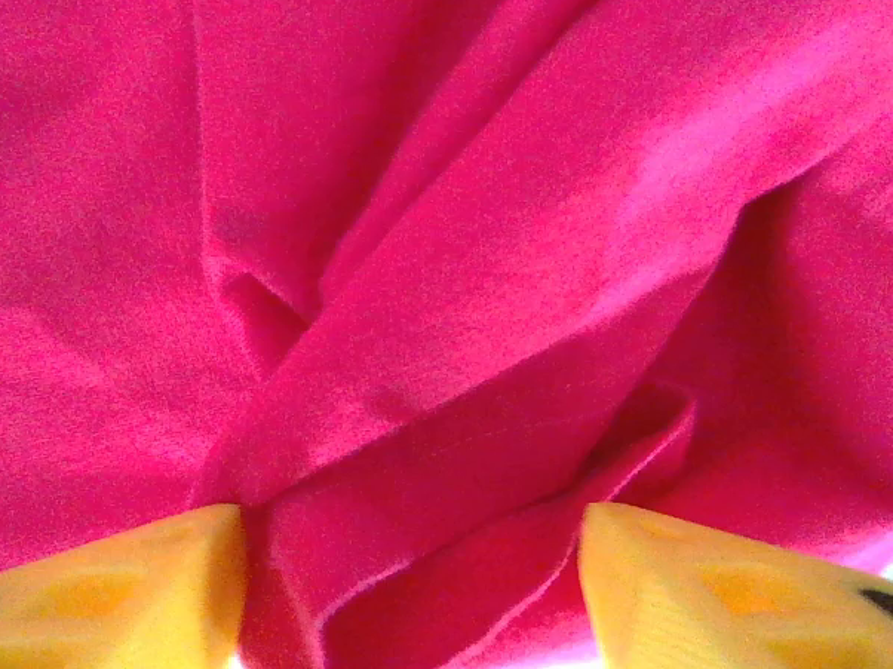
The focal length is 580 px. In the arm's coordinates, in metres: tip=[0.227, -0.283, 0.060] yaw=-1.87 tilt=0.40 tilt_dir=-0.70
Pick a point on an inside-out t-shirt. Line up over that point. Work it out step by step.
Inside-out t-shirt: at (433, 254)
Spot straight below the gripper: (414, 535)
Error right in the picture ≈ 0.003 m
Error up in the picture ≈ 0.045 m
Picture right, in the arm's axes = (cos(yaw), sin(yaw)) = (cos(-1.87), sin(-1.87)) = (-0.295, -0.956)
Picture up, in the arm's axes = (-sin(yaw), cos(yaw)) = (0.956, -0.295)
Move = error right × picture right + error up × picture up = 0.003 × (-0.295, -0.956) + 0.045 × (0.956, -0.295) = (0.042, -0.016) m
Target = tip + move = (0.227, -0.283) + (0.042, -0.016) = (0.269, -0.299) m
Length of the move = √(0.042² + (-0.016)²) = 0.045 m
Lined up before the move (within 0.02 m)? 0.045 ≥ 0.02, so no
